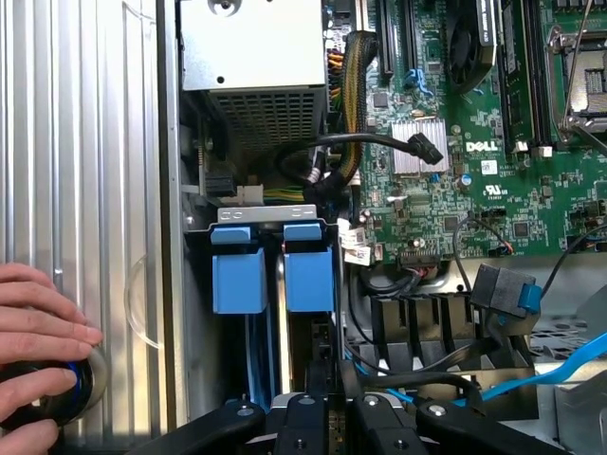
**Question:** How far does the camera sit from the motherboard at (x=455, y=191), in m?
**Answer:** 0.31 m.

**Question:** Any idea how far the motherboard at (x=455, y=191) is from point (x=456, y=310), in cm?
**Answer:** 12 cm.

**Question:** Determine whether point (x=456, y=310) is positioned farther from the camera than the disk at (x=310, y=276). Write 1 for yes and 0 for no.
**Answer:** 1

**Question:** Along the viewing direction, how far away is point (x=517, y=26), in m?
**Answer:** 0.30 m.

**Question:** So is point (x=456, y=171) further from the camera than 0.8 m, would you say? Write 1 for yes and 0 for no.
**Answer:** 0

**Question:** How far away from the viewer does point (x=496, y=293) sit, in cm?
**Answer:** 12 cm.

